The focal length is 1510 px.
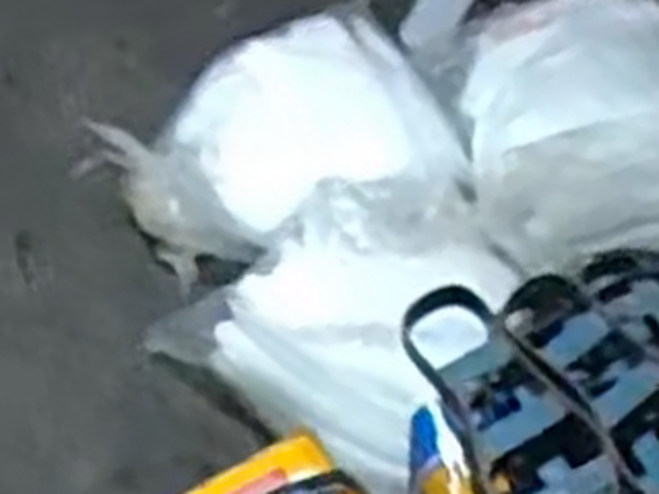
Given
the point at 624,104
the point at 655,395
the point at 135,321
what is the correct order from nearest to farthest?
the point at 655,395, the point at 624,104, the point at 135,321

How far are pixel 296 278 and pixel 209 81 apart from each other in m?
0.31

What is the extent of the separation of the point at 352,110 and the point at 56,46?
1.506ft

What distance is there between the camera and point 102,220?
1652 millimetres

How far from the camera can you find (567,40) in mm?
1529

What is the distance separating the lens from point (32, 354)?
5.257 ft

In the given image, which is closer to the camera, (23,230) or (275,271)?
(275,271)

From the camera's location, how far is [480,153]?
59.28 inches

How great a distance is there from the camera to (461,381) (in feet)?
3.66

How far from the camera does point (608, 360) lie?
3.567 ft

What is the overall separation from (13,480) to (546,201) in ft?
2.02

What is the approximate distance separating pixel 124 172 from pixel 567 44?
48.5 centimetres

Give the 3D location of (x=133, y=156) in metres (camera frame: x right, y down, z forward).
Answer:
(-0.208, -0.096, 1.628)

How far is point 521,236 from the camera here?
5.139 feet

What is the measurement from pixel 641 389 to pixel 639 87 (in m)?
0.49

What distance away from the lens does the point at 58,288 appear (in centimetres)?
163.3

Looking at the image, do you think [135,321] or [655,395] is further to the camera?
[135,321]

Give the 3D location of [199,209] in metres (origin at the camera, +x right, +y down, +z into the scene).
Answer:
(-0.139, -0.039, 1.630)

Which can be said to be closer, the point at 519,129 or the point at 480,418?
the point at 480,418

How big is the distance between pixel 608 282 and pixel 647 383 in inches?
4.32

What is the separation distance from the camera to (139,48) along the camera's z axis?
1.91 m

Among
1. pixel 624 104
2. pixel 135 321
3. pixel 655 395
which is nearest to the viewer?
pixel 655 395

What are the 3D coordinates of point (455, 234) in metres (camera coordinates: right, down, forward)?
(0.120, -0.012, 1.439)
